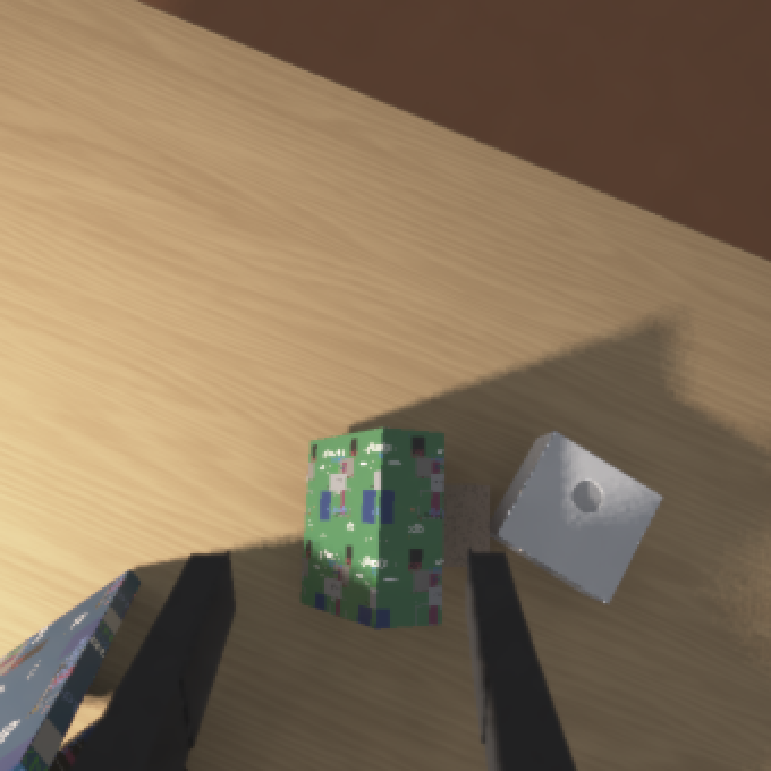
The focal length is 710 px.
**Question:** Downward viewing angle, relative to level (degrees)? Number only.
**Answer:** 80

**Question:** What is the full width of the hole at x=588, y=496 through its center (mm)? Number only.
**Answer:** 22

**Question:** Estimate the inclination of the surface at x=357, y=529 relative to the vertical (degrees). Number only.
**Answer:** 26

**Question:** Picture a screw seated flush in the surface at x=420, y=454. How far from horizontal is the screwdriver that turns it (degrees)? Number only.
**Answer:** 64

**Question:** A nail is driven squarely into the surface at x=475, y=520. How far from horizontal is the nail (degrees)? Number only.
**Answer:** 90

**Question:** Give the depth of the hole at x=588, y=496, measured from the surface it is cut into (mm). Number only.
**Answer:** 7

